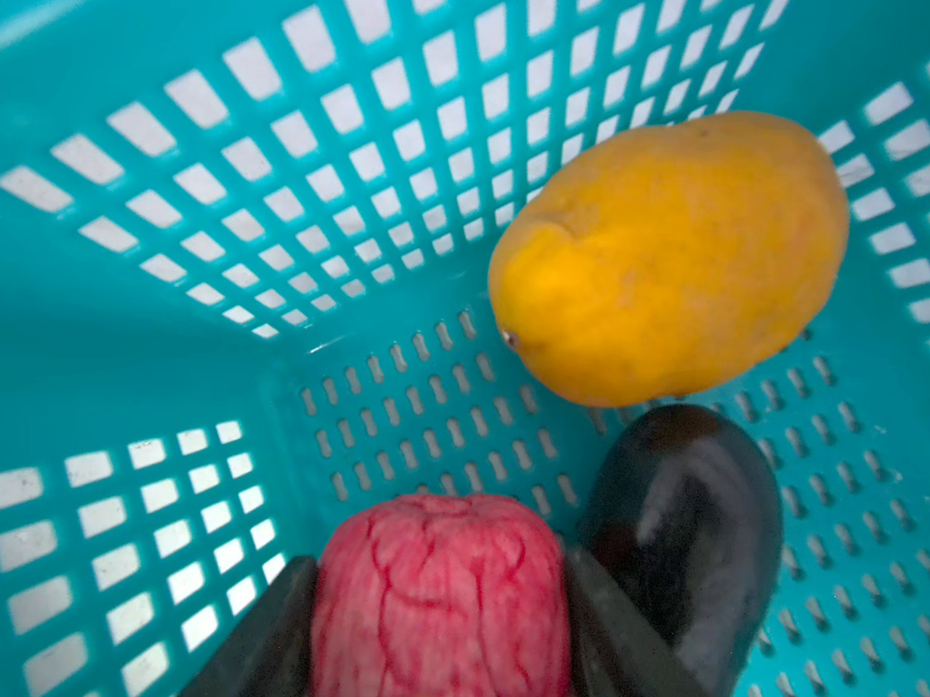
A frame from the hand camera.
Operator: One statement says the eggplant is right of the image centre; another says it is left. Which should be accepted, the second or the first?
Robot: the first
Operator: If you push the eggplant sideways from its right side, as seen from the camera, does it move toward the gripper or away from the gripper?
Robot: toward the gripper
